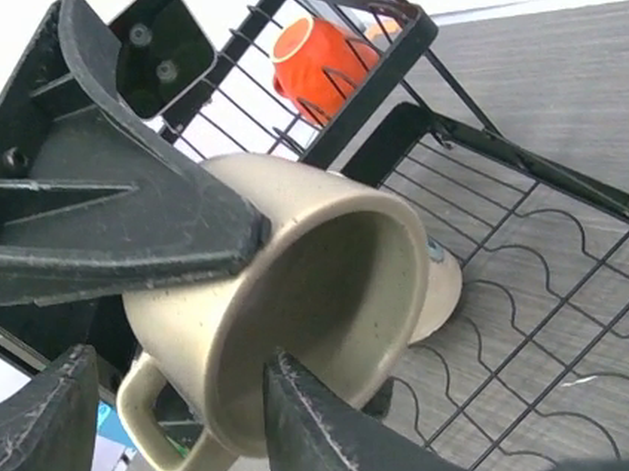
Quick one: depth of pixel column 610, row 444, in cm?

I'd say 42.4cm.

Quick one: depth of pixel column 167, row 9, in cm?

I'd say 24.1cm.

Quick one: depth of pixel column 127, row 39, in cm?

I'd say 24.0cm.

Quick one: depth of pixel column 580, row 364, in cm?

I'd say 46.0cm.

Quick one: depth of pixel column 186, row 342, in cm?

I'd say 12.7cm.

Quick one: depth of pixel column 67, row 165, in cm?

I'd say 15.7cm.

